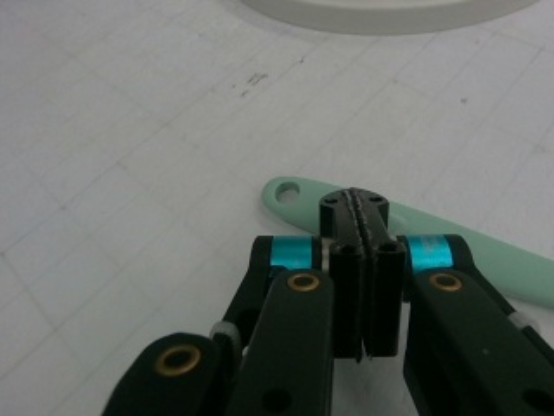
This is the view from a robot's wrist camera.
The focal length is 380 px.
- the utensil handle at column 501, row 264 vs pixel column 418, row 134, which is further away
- Pixel column 418, row 134.
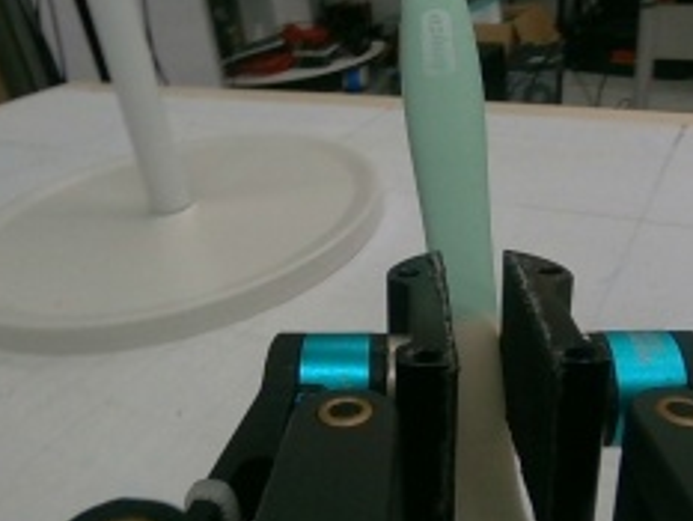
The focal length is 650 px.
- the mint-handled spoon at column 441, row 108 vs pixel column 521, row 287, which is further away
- The mint-handled spoon at column 441, row 108.
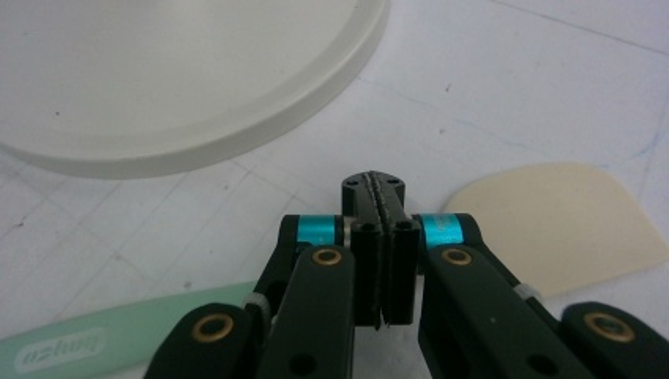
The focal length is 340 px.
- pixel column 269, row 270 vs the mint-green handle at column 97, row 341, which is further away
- The mint-green handle at column 97, row 341.
